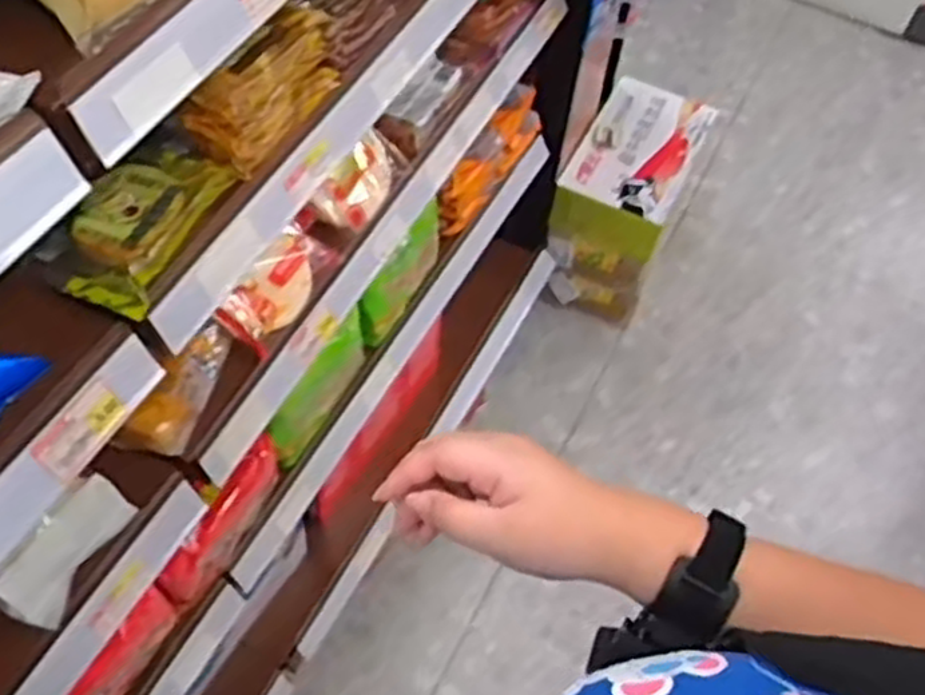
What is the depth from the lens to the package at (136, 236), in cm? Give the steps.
Opposite edges: (180, 152), (77, 299)
Actual size parallel to the image plane ≈ 13.7 cm
Apparent size = √((180 − 77)² + (299 − 152)²) = 179 px
Focal length ≈ 920 px
Distance from the camera = focal length × actual size / apparent size = 920 × 13.7 / 179 = 70.4 cm
